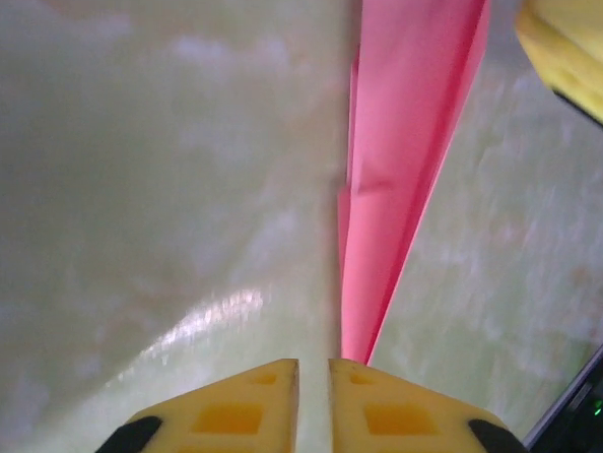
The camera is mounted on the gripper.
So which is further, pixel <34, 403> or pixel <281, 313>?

pixel <281, 313>

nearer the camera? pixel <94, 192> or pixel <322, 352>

pixel <94, 192>

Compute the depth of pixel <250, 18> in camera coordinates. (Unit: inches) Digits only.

4.3

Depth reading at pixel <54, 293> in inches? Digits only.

3.5

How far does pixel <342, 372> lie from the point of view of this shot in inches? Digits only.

3.2

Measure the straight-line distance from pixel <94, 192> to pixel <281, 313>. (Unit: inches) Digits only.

2.6

